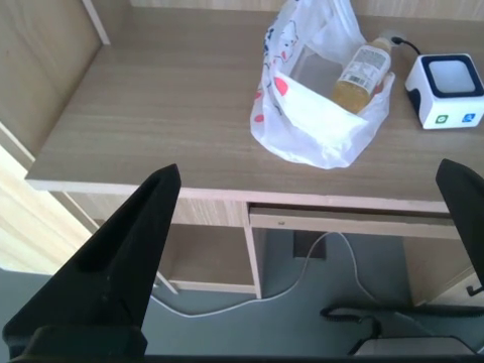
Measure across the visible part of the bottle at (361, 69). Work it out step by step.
Actual size ≈ 6.0 cm
Endpoints: (349, 62), (380, 81)
Apparent size = √((380 - 349)² + (81 - 62)²) = 36 px
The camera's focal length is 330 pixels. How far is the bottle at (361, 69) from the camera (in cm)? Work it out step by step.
Distance = focal length × actual size / apparent size = 330 × 6.0 / 36 = 55.0 cm
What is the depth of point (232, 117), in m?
0.559
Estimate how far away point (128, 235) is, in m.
0.093
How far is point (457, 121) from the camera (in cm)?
54.3
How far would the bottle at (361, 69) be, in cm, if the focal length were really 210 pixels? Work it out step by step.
Distance = focal length × actual size / apparent size = 210 × 6.0 / 36 = 35.0 cm
